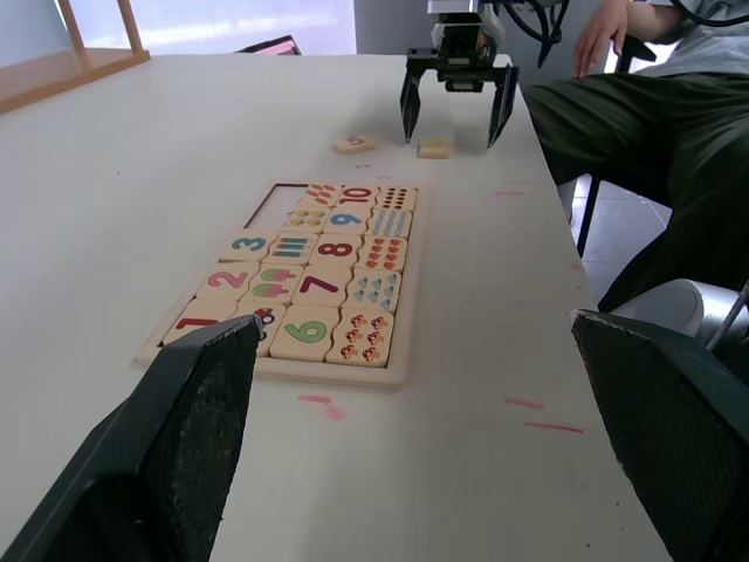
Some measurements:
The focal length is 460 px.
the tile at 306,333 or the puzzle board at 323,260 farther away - The puzzle board.
